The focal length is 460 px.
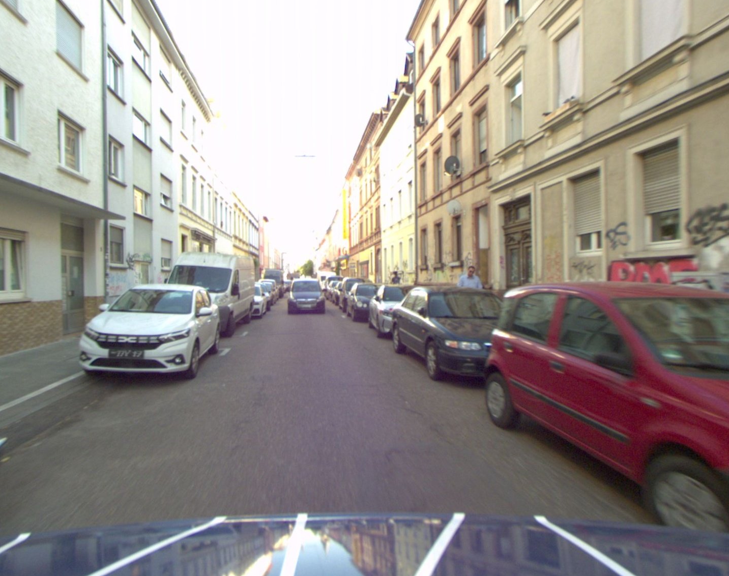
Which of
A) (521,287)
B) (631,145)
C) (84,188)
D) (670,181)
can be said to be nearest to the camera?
(670,181)

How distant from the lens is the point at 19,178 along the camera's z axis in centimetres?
841

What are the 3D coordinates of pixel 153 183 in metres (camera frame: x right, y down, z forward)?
(-8.17, -4.01, 16.80)

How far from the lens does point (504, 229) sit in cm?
1517

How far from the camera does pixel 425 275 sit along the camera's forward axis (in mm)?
24055

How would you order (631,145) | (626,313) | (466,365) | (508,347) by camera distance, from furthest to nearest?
(631,145) → (466,365) → (508,347) → (626,313)

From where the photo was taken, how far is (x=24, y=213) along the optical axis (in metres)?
8.58

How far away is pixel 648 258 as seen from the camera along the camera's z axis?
887 centimetres

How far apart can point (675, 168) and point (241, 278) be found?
10.9 metres

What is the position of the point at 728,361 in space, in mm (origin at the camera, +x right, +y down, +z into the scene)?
(2855, 579, 4152)

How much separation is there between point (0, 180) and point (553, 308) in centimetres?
946

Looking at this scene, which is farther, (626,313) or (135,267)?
(135,267)

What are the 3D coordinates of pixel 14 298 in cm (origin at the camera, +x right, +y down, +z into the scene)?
(-700, 22, 836)

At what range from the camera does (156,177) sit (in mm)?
17171

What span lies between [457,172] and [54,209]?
1394cm

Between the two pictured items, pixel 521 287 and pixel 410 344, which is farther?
pixel 521 287

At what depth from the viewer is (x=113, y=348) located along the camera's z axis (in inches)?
247

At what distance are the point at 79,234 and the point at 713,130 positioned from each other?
44.2ft

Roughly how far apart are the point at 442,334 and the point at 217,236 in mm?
25649

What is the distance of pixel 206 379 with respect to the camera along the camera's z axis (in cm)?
783

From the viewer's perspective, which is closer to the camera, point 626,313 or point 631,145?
point 626,313

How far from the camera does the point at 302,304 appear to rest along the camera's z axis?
66.7 feet

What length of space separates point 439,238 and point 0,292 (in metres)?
17.6
